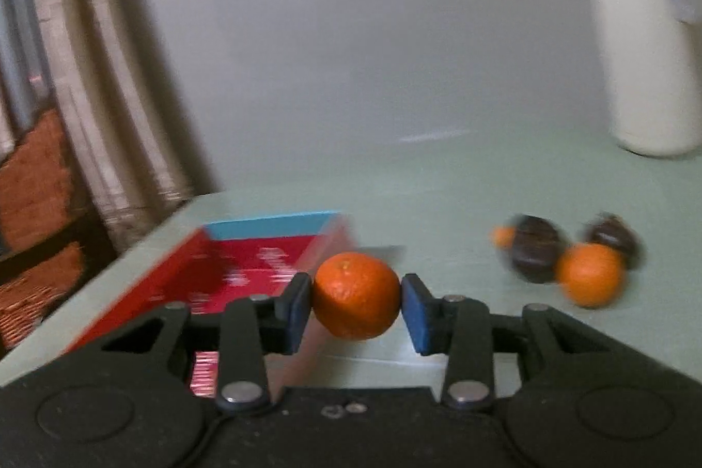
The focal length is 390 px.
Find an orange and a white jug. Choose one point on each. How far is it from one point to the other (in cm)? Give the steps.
Orange: at (356, 291), depth ≈ 11.8 cm
White jug: at (643, 11), depth ≈ 25.0 cm
Difference in the image plane ≈ 32.9 cm
Depth difference = 25.0 - 11.8 = 13.2 cm
Straight-line distance = √(difference in the image plane² + depth difference²) = √(32.9² + 13.2²) = 35.4 cm
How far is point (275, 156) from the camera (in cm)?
67.6
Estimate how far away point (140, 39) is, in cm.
67.4
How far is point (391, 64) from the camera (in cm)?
51.8
